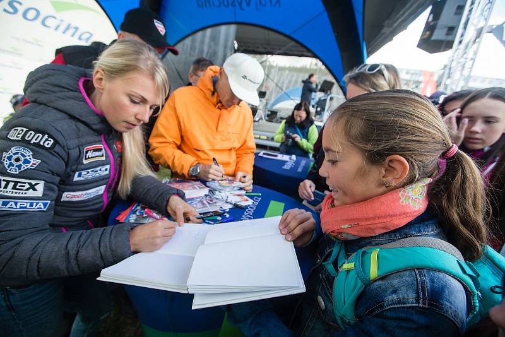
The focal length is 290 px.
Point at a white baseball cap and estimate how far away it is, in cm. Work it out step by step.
Pixel: (244, 76)
Opposite edges: (235, 53), (255, 105)
Span in pixels = sqrt((255 - 235)^2 + (105 - 53)^2) = 56 px
Physical span ≈ 21.1 cm
Distance from the camera = focal length * physical span / span in pixels = 290 * 21.1 / 56 = 109.3 cm
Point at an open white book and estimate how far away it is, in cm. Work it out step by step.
Pixel: (217, 264)
Opposite edges: (101, 271), (297, 260)
Span in pixels = sqrt((297 - 101)^2 + (271 - 260)^2) = 196 px
Physical span ≈ 36.9 cm
Distance from the camera = focal length * physical span / span in pixels = 290 * 36.9 / 196 = 54.6 cm
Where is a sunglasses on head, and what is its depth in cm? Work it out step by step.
Pixel: (374, 69)
Opposite edges: (358, 67), (389, 74)
Span in pixels = sqrt((389 - 358)^2 + (74 - 67)^2) = 32 px
Physical span ≈ 11.8 cm
Distance from the camera = focal length * physical span / span in pixels = 290 * 11.8 / 32 = 106.9 cm
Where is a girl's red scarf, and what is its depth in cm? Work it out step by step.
Pixel: (375, 212)
Opposite edges: (322, 227), (427, 198)
Span in pixels = sqrt((427 - 322)^2 + (227 - 198)^2) = 109 px
Physical span ≈ 18.7 cm
Distance from the camera = focal length * physical span / span in pixels = 290 * 18.7 / 109 = 49.8 cm
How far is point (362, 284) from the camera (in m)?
0.446
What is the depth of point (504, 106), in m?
0.933
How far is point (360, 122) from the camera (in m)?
0.517
